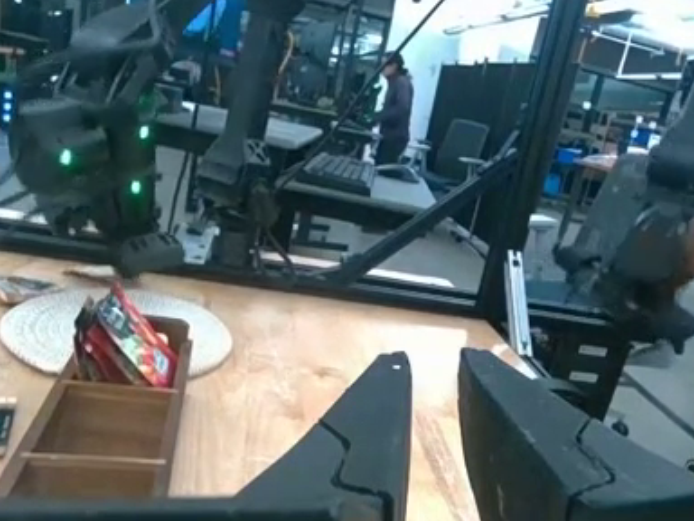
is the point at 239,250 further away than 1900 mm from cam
nope
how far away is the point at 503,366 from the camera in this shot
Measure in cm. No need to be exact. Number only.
10
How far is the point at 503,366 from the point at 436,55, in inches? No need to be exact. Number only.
189
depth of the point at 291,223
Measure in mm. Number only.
1222
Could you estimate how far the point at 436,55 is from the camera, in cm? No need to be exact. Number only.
455
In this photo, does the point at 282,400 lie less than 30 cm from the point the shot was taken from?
nope
